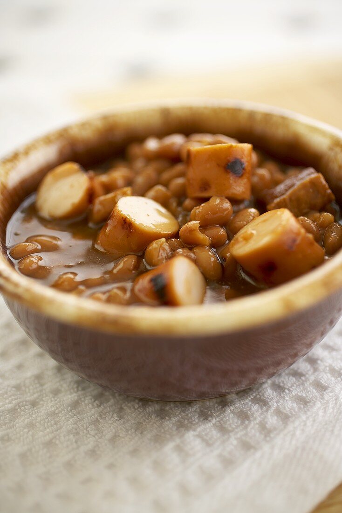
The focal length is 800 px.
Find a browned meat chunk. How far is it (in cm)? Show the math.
Position in the image: (300, 193)
Edges: (264, 200), (329, 188)
Size in the image = sqrt((329 - 264)^2 + (200 - 188)^2) = 66 px
Real size: about 2.6 cm
Depth = focal length * real size / size in the image = 800 * 2.6 / 66 = 31.5 cm
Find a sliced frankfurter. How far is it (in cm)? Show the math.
Position in the image: (275, 248)
Edges: (230, 243), (323, 253)
Size in the image = sqrt((323 - 230)^2 + (253 - 243)^2) = 94 px
Real size: about 3.2 cm
Depth = focal length * real size / size in the image = 800 * 3.2 / 94 = 27.2 cm
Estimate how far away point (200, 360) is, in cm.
25.9
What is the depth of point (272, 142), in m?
0.361
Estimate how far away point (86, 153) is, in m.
0.372
